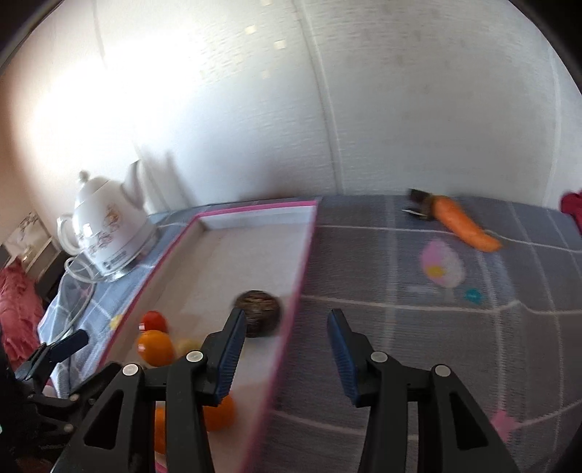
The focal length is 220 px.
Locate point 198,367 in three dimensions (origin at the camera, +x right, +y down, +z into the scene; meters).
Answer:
(-0.031, 0.040, 0.067)

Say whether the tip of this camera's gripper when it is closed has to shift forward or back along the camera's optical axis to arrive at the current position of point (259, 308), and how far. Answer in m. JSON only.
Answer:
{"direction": "forward", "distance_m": 0.043}

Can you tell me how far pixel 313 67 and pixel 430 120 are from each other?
16.4 cm

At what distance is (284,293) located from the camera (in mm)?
207

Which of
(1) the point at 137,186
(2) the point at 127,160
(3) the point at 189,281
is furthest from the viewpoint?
(2) the point at 127,160

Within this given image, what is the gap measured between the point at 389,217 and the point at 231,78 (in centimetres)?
28.8

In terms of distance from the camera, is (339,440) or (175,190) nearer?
(339,440)

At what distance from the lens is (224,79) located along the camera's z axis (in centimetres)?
23.9

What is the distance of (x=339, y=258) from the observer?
0.23 m

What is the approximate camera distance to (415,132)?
22.3 centimetres

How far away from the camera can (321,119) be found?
255 mm

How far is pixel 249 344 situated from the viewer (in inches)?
6.88

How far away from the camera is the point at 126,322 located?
0.20m

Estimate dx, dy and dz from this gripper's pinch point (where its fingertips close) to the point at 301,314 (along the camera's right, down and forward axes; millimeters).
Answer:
(12, 17, 58)

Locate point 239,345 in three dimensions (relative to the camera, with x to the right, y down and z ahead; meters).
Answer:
(-0.021, 0.041, 0.092)

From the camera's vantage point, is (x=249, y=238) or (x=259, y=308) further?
(x=249, y=238)

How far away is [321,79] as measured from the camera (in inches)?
8.46

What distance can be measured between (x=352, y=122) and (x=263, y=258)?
20.9 cm

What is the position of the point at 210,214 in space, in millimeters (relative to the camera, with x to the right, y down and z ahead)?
(-113, -56, 313)

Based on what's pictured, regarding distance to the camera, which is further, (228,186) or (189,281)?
(228,186)

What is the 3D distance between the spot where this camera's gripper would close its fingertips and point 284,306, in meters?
0.07

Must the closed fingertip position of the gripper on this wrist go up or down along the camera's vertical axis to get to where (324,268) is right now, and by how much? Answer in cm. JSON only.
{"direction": "up", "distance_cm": 2.1}

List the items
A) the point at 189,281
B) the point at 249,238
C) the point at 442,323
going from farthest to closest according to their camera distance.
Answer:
the point at 249,238 > the point at 189,281 > the point at 442,323

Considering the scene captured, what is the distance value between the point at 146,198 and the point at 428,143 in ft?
1.91

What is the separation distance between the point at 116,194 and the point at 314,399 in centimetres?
39.2

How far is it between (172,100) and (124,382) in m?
0.40

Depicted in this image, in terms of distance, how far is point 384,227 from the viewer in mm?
242
